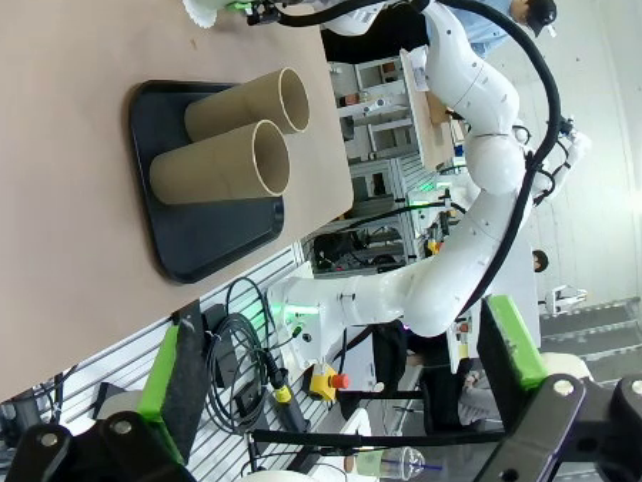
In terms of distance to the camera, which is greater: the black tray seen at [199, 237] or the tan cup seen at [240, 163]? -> It would be the black tray.
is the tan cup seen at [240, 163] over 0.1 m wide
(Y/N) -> N
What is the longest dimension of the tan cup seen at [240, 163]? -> About 0.169 m, I think.
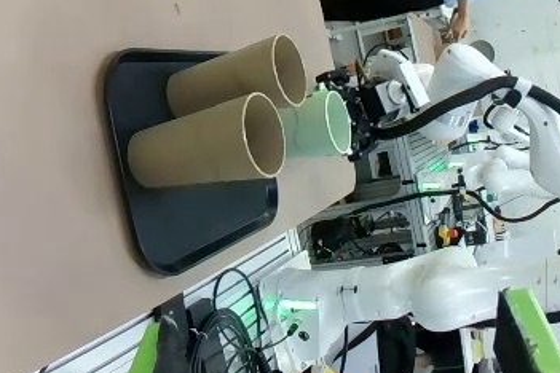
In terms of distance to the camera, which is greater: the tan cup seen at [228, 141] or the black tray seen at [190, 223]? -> It would be the black tray.
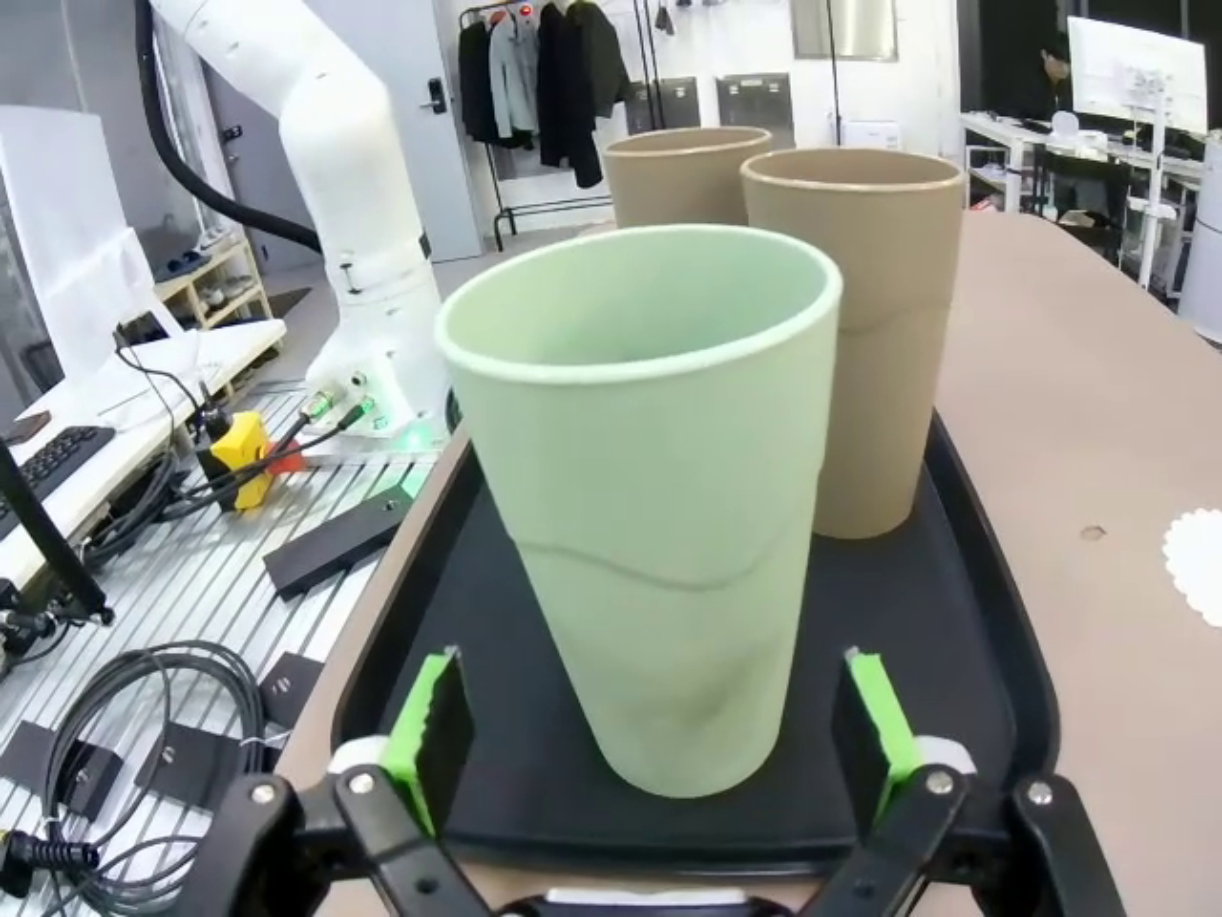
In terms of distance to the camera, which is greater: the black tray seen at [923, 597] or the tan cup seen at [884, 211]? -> It would be the black tray.
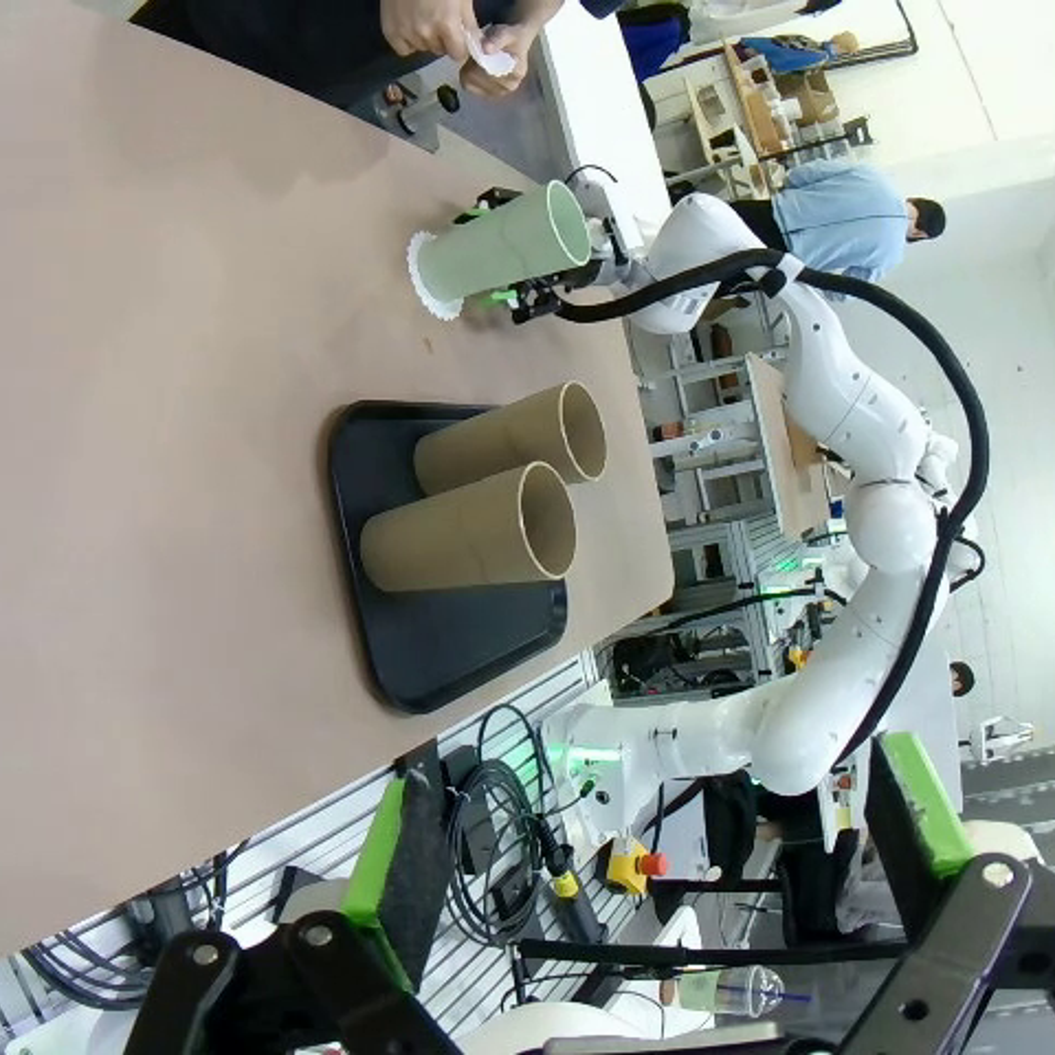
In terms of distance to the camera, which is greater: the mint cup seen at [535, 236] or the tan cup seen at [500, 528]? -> It would be the mint cup.
